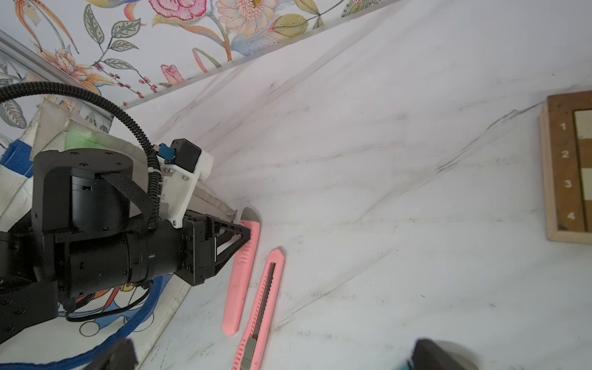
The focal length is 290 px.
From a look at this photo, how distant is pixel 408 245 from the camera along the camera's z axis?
1.033 ft

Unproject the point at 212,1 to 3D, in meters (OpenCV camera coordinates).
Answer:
(-0.150, -0.304, 0.508)

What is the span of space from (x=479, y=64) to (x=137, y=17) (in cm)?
58.0

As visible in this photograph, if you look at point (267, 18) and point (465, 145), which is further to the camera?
point (267, 18)

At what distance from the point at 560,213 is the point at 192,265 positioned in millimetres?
330

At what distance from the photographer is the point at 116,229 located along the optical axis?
23.1cm

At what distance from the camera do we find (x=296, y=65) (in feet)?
1.617

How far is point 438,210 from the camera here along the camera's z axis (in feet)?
1.039

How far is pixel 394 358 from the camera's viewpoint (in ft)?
0.924

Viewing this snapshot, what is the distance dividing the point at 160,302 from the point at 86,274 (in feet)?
0.633

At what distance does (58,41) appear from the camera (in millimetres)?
593

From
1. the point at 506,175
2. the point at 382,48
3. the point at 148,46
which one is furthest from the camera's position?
the point at 148,46

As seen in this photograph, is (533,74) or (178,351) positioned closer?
(533,74)

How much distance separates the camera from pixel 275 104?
0.482 meters

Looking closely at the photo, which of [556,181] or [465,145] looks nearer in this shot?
[556,181]

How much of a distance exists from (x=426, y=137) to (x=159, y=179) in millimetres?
304

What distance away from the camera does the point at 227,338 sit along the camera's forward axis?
1.181 ft

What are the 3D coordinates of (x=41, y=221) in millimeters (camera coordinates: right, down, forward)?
(-193, 26, 199)

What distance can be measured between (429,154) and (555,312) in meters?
0.170

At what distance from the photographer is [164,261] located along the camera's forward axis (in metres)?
0.280

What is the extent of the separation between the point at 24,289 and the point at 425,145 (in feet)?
1.306

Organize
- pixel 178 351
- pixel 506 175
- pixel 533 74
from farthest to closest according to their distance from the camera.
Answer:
pixel 178 351 → pixel 533 74 → pixel 506 175

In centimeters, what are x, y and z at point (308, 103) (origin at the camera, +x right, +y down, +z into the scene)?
(1.6, -11.7, 45.1)
